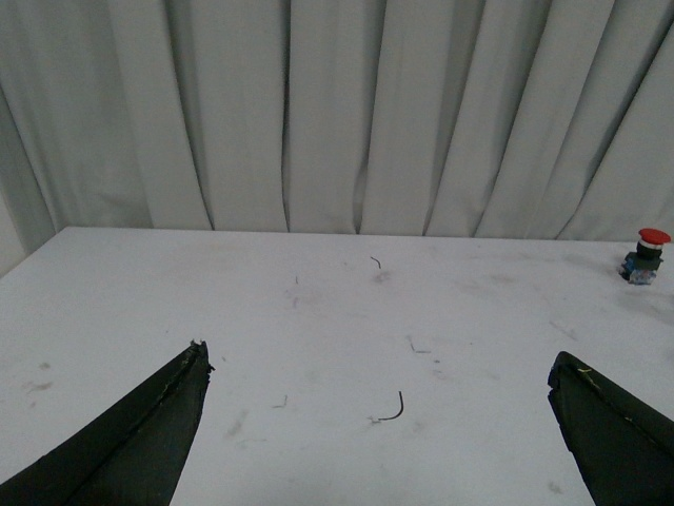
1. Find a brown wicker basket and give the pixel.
I can't see the brown wicker basket here.
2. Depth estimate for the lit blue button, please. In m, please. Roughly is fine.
The camera can't see the lit blue button from here.
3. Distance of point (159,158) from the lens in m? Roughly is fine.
0.60 m
